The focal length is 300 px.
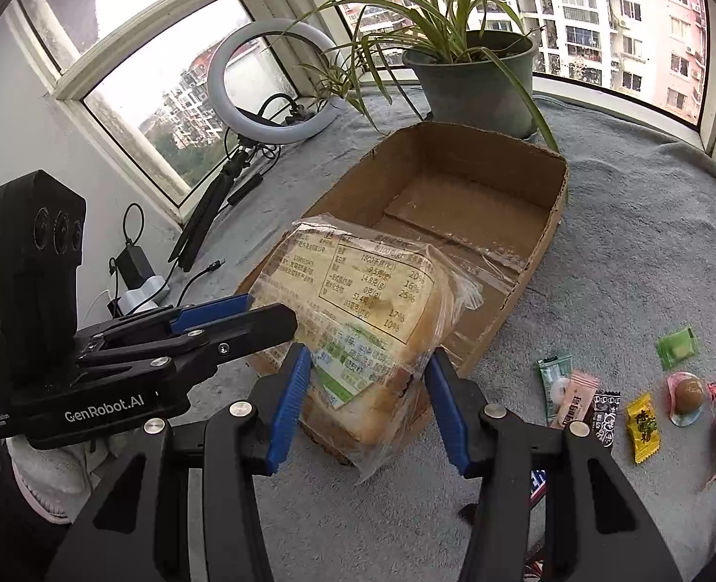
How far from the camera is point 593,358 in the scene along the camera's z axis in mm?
157

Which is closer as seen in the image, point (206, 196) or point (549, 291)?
point (549, 291)

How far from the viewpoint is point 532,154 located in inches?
7.47

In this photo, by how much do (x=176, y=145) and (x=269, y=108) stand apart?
209 mm

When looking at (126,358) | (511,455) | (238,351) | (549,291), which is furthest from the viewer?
(549,291)

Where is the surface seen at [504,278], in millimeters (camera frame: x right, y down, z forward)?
(113, -8, 211)

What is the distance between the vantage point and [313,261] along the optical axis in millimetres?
136

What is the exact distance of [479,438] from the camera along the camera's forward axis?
2.60 inches

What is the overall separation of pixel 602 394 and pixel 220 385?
332 millimetres

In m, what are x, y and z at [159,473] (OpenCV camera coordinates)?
(-0.045, 0.042, 0.047)

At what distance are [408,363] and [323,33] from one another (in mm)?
577

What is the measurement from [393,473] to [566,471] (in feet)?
0.504

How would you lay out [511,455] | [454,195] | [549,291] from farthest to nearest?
[454,195] → [549,291] → [511,455]

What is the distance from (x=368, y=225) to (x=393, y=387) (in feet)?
0.700

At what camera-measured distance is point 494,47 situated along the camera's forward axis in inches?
9.41

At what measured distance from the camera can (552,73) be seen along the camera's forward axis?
276 mm

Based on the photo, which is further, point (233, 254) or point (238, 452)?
point (233, 254)

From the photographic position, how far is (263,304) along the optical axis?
0.155 meters

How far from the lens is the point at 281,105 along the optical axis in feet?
1.730

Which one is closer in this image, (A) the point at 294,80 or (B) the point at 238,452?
(B) the point at 238,452

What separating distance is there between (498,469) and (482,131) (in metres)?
0.252

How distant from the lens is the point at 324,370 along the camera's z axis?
0.118 meters

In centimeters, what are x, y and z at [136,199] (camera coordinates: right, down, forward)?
(-36.0, -14.2, 36.7)
